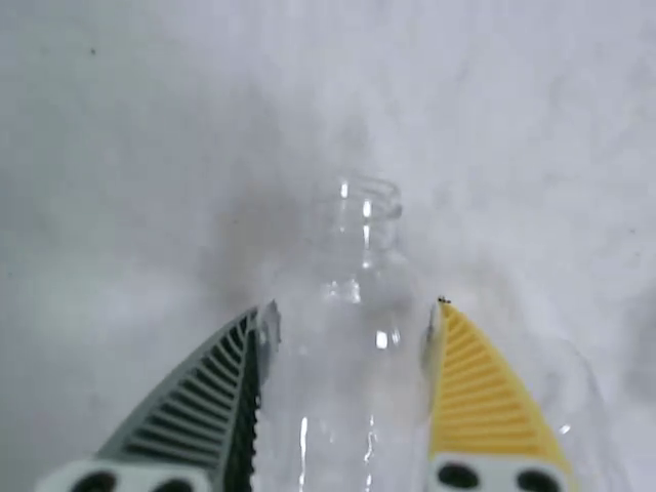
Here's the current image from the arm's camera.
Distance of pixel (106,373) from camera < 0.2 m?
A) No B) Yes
B)
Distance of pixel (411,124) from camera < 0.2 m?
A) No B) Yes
B)
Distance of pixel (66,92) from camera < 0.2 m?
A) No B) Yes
B)
